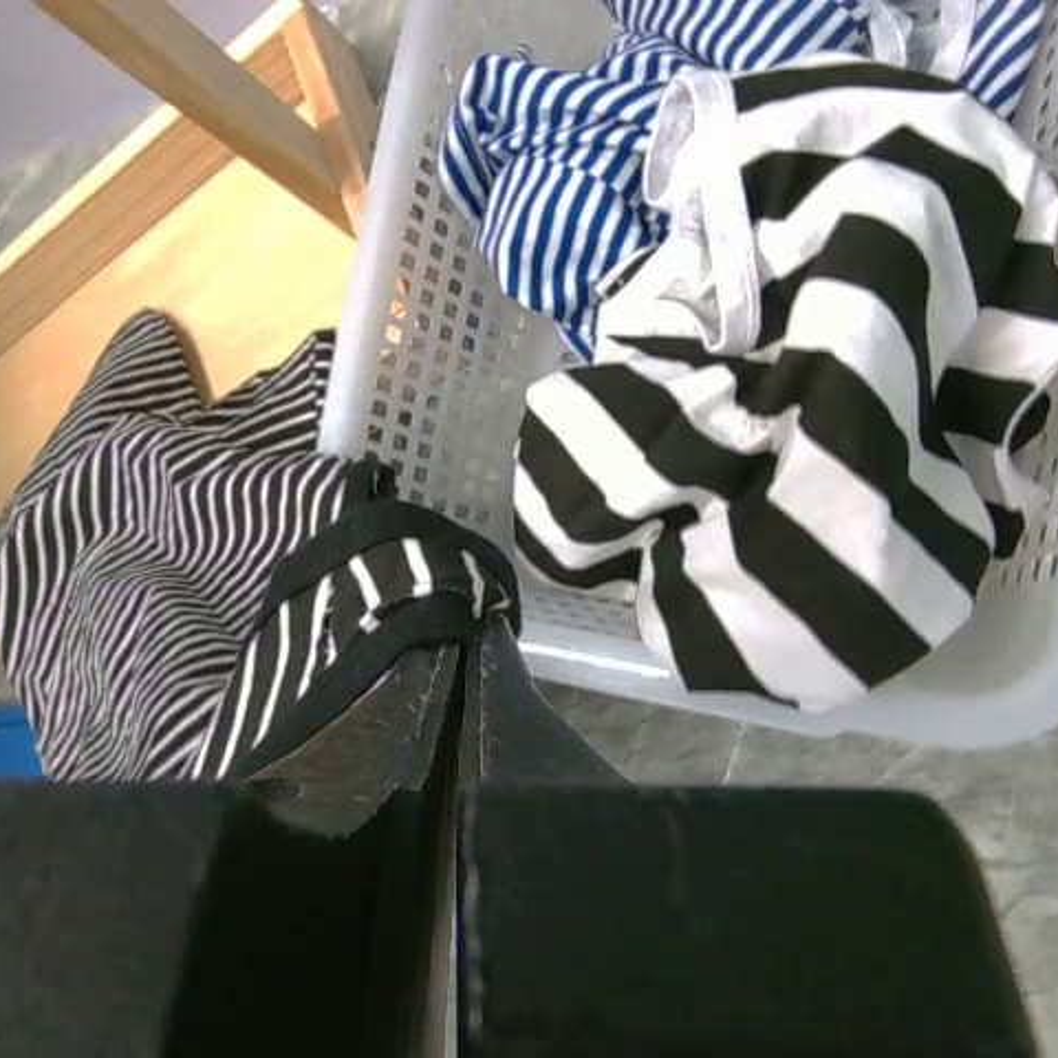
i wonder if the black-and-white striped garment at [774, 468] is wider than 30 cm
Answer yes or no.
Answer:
no
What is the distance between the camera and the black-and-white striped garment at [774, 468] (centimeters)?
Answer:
In this image, the depth of the black-and-white striped garment at [774, 468] is roughly 24 cm.
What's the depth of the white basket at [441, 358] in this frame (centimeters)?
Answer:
The white basket at [441, 358] is at a depth of 38 cm.
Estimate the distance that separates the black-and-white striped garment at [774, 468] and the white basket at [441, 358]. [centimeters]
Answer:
Measured point to point, the black-and-white striped garment at [774, 468] and the white basket at [441, 358] are 18 cm apart.
